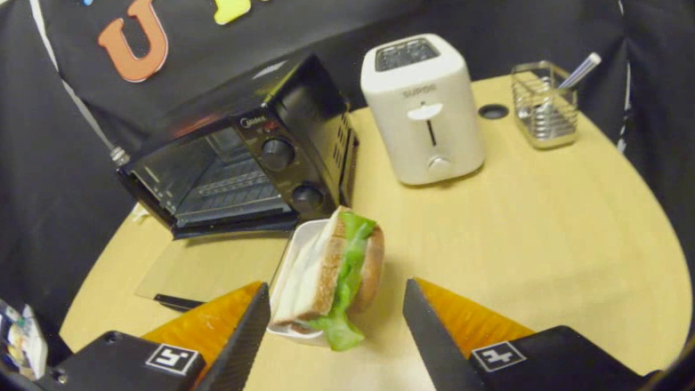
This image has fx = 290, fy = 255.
closer one (pixel (470, 170), the white toaster located at (423, 106)) = the white toaster located at (423, 106)
proximity winner pixel (430, 209) vs pixel (510, 274) = pixel (510, 274)
range to pixel (367, 94) = 30.4 centimeters
